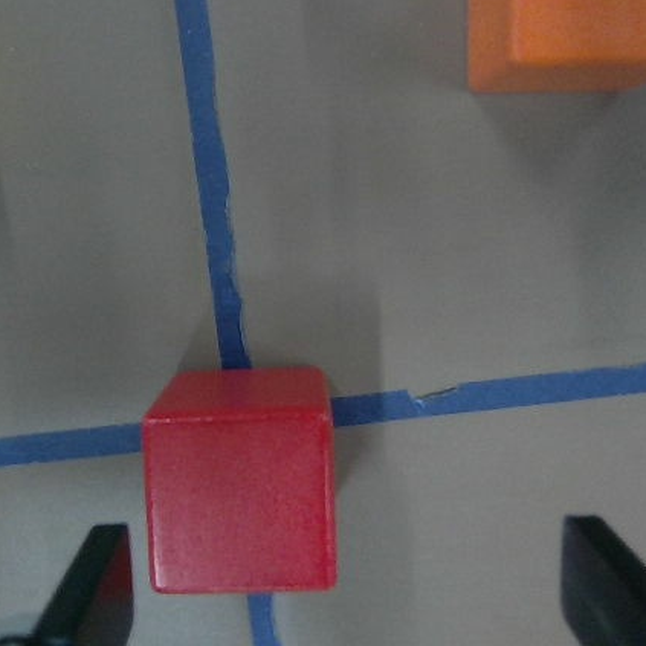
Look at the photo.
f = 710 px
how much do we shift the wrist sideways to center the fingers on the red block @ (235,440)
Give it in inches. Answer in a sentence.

The side offset from the fingertips to the red block @ (235,440) works out to 1.0 inches to the left.

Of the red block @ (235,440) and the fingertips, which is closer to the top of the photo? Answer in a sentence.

The red block @ (235,440) is nearer the top of the photo than the fingertips.

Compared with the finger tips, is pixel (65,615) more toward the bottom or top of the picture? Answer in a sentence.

Pixel (65,615) is nearer the bottom of the picture than the finger tips.

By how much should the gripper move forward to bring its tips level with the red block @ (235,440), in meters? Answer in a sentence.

For the fingertips to be even with the red block @ (235,440), the arm must advance 0.023 meters.

